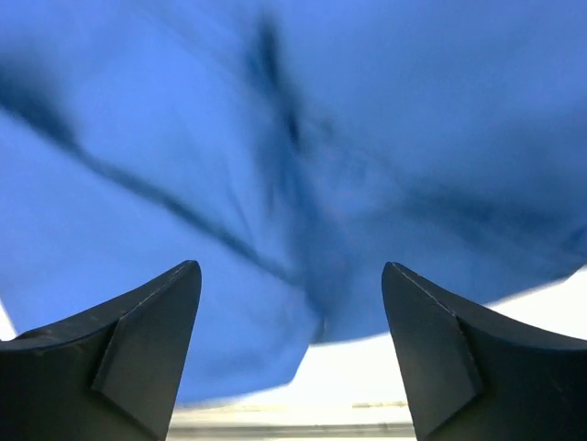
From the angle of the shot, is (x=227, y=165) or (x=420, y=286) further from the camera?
(x=227, y=165)

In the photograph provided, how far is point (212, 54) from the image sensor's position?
0.800 feet

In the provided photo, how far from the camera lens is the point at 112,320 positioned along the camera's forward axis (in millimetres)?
86

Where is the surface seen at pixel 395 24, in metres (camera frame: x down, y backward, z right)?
(-0.121, -0.221, 0.064)

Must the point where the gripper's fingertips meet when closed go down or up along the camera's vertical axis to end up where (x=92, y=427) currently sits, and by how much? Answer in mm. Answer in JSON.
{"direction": "down", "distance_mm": 24}

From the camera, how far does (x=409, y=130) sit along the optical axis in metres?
0.235

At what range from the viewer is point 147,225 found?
0.260 meters

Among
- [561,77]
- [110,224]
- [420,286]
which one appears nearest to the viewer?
[420,286]

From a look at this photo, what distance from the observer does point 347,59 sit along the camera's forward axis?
9.24 inches

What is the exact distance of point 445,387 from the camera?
0.290 ft

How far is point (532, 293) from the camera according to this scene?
243 mm

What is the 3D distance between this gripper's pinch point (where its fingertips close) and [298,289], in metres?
0.122

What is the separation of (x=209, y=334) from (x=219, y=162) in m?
0.123

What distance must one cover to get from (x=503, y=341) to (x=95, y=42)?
0.296 meters

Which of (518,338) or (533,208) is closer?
(518,338)

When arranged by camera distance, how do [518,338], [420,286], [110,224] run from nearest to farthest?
[518,338], [420,286], [110,224]

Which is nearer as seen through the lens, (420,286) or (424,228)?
(420,286)

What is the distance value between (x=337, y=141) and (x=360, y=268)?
0.093 m

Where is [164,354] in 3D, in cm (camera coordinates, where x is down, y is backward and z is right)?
(4.1, -11.3, -4.0)

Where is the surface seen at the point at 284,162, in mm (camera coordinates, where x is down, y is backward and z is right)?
(-42, -256, -5)

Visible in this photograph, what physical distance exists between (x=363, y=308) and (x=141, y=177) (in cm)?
18.8

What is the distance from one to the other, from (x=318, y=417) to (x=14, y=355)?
306 mm

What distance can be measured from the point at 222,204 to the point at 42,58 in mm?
170

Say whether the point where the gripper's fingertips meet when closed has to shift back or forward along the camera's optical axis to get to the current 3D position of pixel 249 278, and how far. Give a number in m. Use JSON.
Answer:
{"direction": "forward", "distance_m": 0.110}

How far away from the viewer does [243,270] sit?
259mm

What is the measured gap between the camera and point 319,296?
272 millimetres

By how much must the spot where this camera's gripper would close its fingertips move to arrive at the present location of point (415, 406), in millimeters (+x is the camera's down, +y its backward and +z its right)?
(38, 38, 41)
